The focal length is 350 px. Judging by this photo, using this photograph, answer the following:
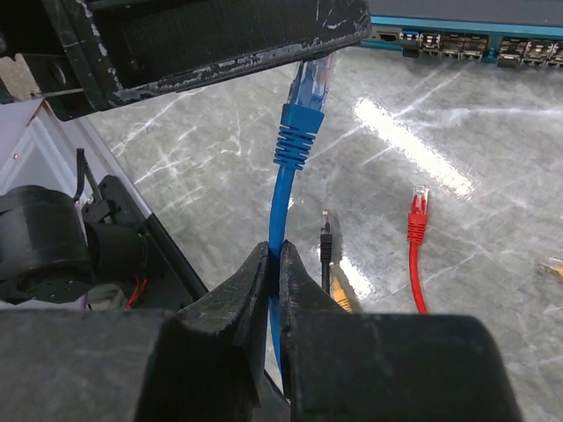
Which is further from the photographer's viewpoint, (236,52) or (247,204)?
(247,204)

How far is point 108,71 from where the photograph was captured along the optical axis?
3.58 inches

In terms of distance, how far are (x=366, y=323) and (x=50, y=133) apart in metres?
0.570

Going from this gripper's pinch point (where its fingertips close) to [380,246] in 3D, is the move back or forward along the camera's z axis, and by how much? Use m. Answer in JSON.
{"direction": "forward", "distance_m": 0.126}

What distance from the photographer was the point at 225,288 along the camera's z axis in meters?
0.094

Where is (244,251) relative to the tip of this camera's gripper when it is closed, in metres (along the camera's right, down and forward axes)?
(-0.037, 0.022, 0.179)

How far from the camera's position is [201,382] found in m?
0.045

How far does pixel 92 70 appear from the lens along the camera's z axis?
0.090 metres

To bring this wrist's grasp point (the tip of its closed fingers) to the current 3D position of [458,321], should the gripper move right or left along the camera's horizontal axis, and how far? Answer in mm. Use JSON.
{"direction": "right", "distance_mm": 22}

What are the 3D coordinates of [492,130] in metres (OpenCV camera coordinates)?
(0.149, -0.057, 0.250)

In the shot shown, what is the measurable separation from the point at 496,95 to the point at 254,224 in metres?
0.222

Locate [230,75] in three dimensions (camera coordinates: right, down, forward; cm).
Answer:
(-1.7, -4.0, 10.2)

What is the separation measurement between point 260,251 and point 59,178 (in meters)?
0.442

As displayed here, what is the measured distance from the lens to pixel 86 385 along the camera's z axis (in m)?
0.030

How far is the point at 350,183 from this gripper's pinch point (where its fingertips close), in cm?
15.8

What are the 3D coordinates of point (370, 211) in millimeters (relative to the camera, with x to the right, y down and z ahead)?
(67, 2, 281)

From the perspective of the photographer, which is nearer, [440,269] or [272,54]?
[272,54]

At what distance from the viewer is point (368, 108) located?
29.1cm

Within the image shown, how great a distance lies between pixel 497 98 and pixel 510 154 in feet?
0.140

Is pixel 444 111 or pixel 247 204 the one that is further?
pixel 247 204

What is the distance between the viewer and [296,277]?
10.2 centimetres

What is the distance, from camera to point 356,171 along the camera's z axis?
0.951 feet

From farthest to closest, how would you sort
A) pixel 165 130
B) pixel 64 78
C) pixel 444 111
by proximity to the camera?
pixel 165 130 → pixel 444 111 → pixel 64 78

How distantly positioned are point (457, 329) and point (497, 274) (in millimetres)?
246

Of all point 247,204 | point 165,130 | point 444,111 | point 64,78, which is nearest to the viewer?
point 64,78

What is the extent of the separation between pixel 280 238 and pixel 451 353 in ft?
0.342

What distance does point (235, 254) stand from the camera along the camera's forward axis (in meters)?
0.332
